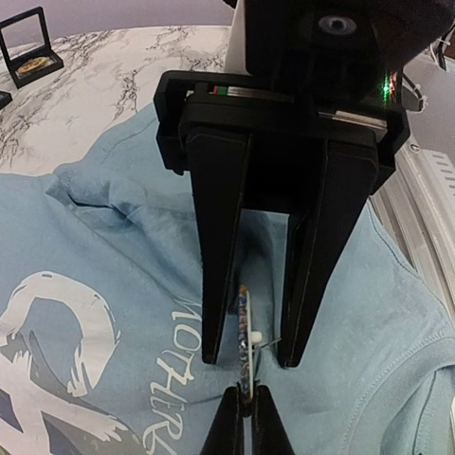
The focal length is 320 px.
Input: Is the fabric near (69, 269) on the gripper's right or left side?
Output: Left.
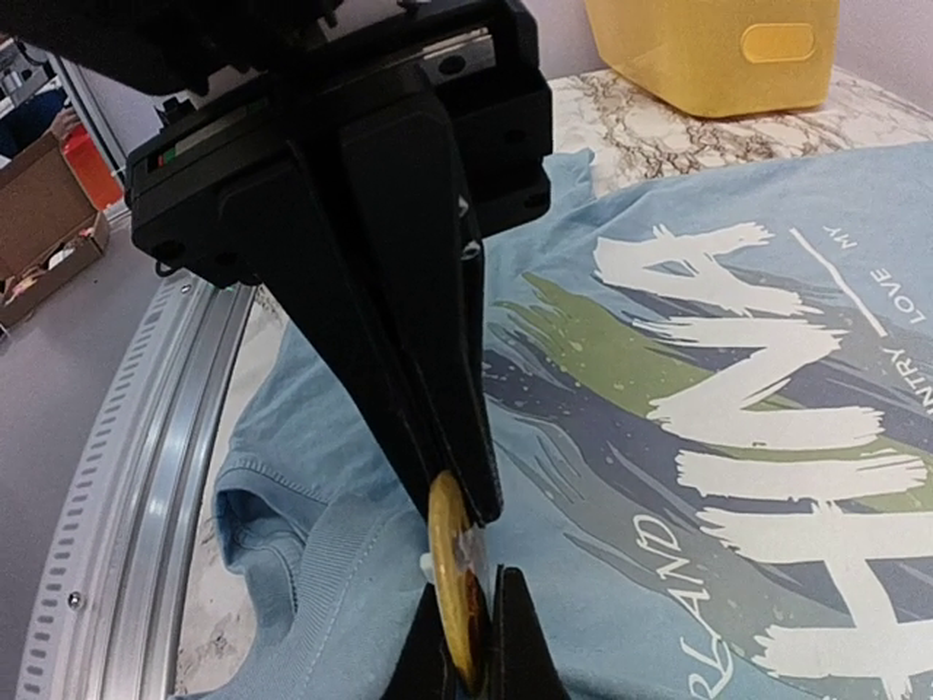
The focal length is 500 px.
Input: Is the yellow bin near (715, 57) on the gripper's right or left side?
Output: Right.
